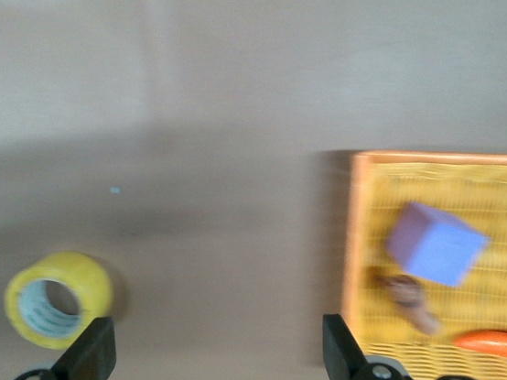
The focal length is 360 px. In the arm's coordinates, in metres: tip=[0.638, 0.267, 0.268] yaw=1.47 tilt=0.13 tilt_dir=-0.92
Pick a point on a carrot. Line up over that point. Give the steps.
Carrot: at (498, 342)
Going straight down, the gripper lands at: (253, 195)
Offset right in the picture ≈ 0.292 m
Offset up in the picture ≈ -0.174 m
Picture right, in the arm's axes = (cos(yaw), sin(yaw)) = (cos(1.47), sin(1.47)) = (0.101, 0.995)
Picture up, in the arm's axes = (-sin(yaw), cos(yaw)) = (-0.995, 0.101)
Move = offset right * picture right + offset up * picture up = 0.292 * (0.101, 0.995) + (-0.174) * (-0.995, 0.101) = (0.203, 0.273) m
Target = tip + move = (0.638, 0.267) + (0.203, 0.273) = (0.841, 0.540) m
Length of the move = sqrt(0.203^2 + 0.273^2) = 0.340 m
Lined up already (within 0.02 m)? 0.340 >= 0.02, so no
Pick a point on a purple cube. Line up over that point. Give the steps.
Purple cube: at (434, 244)
Going straight down, the gripper lands at: (253, 195)
Offset right in the picture ≈ 0.183 m
Offset up in the picture ≈ -0.034 m
Picture right, in the arm's axes = (cos(yaw), sin(yaw)) = (cos(1.47), sin(1.47)) = (0.101, 0.995)
Picture up, in the arm's axes = (-sin(yaw), cos(yaw)) = (-0.995, 0.101)
Move = offset right * picture right + offset up * picture up = 0.183 * (0.101, 0.995) + (-0.034) * (-0.995, 0.101) = (0.052, 0.179) m
Target = tip + move = (0.638, 0.267) + (0.052, 0.179) = (0.690, 0.446) m
Length of the move = sqrt(0.052^2 + 0.179^2) = 0.186 m
Lined up already (within 0.02 m)? 0.186 >= 0.02, so no
